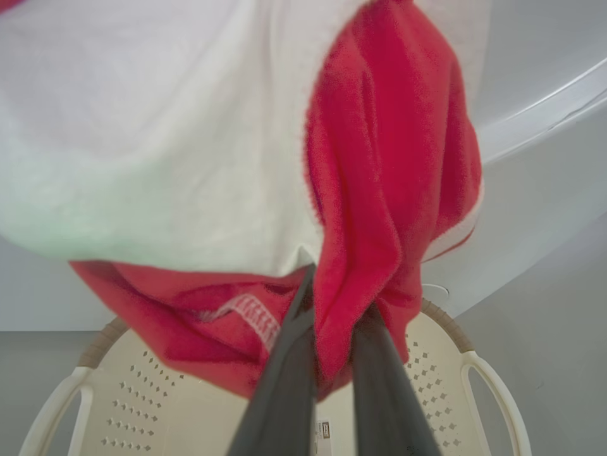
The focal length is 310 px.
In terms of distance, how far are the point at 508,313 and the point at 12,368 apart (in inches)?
25.13

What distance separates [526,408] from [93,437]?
47.7cm

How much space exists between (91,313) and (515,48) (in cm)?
38.8

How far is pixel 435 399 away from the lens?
0.25 meters

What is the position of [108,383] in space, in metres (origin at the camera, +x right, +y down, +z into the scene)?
(-0.145, 0.116, 0.238)

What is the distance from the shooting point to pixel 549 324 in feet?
1.49

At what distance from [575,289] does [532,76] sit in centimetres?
57.6

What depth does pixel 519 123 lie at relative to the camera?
0.15 m

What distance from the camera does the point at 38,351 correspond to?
0.34 meters

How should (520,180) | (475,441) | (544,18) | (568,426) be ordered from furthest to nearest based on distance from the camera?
(568,426) → (475,441) → (520,180) → (544,18)

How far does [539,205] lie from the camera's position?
7.46 inches

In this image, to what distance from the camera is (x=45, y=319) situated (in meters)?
0.31

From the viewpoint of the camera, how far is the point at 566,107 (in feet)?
0.44

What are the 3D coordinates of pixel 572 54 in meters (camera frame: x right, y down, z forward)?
(0.123, -0.080, 0.122)

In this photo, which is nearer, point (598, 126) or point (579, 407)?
point (598, 126)

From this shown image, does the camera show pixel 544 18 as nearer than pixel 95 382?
Yes

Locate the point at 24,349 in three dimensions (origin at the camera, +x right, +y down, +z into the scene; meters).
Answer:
(-0.298, 0.130, 0.342)

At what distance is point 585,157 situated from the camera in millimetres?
153

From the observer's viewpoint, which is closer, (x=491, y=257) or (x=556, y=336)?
(x=491, y=257)

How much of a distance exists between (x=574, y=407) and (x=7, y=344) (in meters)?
0.71

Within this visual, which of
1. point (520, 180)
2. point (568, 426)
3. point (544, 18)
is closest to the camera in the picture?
point (544, 18)

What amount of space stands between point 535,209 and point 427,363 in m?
0.16

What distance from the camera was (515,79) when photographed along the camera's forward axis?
134 mm
